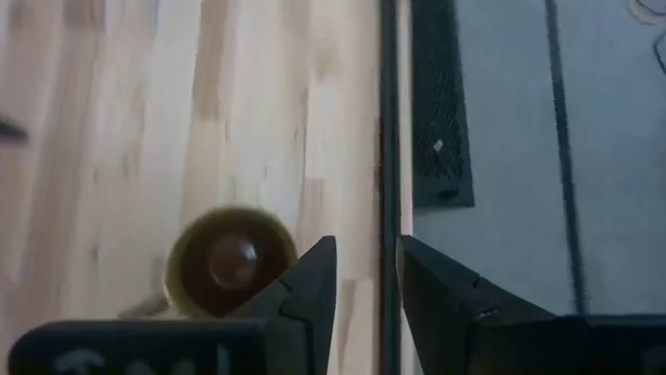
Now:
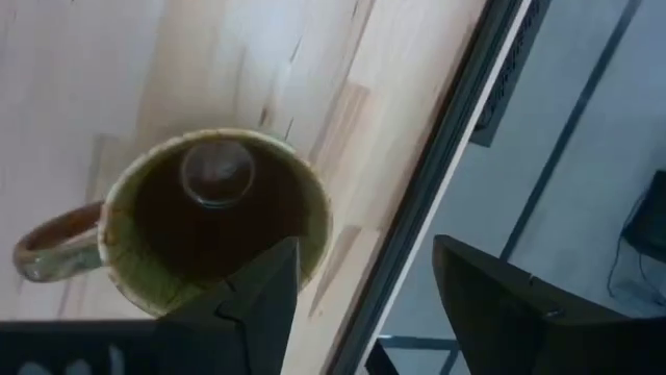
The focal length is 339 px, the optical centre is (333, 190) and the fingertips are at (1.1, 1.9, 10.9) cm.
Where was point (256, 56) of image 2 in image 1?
[242, 180]
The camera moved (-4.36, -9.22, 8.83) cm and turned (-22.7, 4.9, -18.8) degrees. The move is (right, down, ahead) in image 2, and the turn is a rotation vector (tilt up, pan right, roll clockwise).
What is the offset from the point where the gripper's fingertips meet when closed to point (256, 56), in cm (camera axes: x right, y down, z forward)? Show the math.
Match in image 1: (242, 180)
Lens distortion: small
Without the rotation = (242, 180) rotated by (22.7, -4.9, 18.8) degrees = (231, -4)
Shift in y = -4 - 56 = -60 px
Pixels from centre = -4 - 190 = -194 px
Depth = (focal length * move down - pixels from centre * move ahead) / shift = (339 * (-9.22) - (-194) * 8.83) / (-60) = (-3125.58 - (-1713.02)) / (-60) = -1412.56 / (-60) = 23.5 cm
Right of the camera = (x - centre x) * depth / focal length = (256 - 333) * 23.5 / 339 = -5.3 cm
Down from the camera = (y - centre y) * depth / focal length = (56 - 190) * 23.5 / 339 = -9.3 cm
Offset = (right, down, depth) - fingertips = (-5.3, -9.3, 23.5) - (1.1, 1.9, 10.9) = (-6.4, -11.2, 12.6) cm
Between the fingers? no
